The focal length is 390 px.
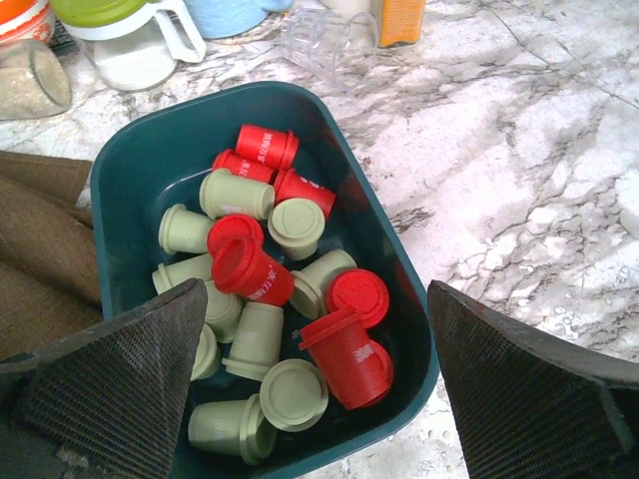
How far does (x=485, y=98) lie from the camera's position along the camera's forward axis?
347 mm

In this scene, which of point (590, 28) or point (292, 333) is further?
point (590, 28)

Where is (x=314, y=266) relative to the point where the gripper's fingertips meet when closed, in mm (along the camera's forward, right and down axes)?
(99, 3, -2)

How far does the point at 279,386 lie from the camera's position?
0.20m

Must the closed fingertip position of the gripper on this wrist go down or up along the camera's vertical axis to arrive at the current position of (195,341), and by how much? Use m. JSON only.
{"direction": "down", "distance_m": 0.018}

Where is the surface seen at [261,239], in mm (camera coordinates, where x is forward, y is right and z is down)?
(248, -37, -1)

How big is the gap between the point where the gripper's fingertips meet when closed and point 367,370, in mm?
62

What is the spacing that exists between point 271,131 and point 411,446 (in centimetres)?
23.1

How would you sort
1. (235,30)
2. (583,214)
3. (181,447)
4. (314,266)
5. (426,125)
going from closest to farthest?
(181,447)
(314,266)
(583,214)
(426,125)
(235,30)

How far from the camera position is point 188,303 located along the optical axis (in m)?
0.13

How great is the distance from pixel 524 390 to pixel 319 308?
166 millimetres

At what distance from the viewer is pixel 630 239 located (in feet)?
0.91

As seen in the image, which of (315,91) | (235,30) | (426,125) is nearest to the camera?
(426,125)

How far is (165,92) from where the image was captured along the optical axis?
1.233ft

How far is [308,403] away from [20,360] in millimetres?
148

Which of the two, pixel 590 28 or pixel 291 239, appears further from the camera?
pixel 590 28

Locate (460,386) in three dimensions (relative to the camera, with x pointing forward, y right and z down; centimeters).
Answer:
(11.4, 4.1, 4.3)

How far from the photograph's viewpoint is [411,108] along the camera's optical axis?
0.35m

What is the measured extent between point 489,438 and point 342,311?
102 millimetres

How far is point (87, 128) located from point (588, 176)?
0.43 meters

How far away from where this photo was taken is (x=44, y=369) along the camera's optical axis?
2.65 inches

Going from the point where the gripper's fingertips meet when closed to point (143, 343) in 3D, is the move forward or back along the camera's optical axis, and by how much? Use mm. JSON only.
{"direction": "back", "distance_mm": 50}

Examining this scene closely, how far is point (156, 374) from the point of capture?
10.7 cm

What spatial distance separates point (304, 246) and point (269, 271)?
35 mm

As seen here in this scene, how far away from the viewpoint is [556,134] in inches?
12.75

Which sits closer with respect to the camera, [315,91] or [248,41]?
[315,91]

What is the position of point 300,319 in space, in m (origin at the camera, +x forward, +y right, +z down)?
(0.261, -0.013, 0.052)
